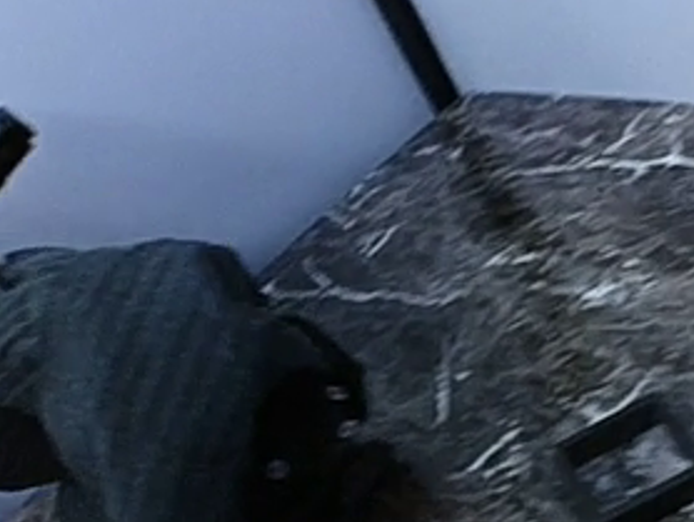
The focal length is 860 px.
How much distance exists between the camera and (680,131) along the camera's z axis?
690mm

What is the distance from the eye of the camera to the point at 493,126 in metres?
0.875

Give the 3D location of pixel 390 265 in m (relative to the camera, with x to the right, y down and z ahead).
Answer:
(0.039, 0.005, 0.753)

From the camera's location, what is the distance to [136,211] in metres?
0.859

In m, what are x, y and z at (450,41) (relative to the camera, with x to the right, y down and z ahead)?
(0.113, -0.253, 0.956)

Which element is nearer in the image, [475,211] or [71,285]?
[71,285]

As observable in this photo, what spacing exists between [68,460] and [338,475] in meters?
0.208

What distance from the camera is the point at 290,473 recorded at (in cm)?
52.3

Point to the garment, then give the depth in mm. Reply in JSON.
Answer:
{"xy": [158, 420], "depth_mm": 369}

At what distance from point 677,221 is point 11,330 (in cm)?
45.6

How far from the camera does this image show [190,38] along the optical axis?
0.861m

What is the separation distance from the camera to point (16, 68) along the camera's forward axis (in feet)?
2.540

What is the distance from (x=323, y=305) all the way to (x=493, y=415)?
25.6cm

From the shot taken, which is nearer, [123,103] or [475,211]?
[475,211]

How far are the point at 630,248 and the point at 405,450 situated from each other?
22.0cm

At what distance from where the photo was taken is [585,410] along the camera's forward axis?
1.634 ft

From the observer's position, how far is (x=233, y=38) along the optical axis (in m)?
0.886
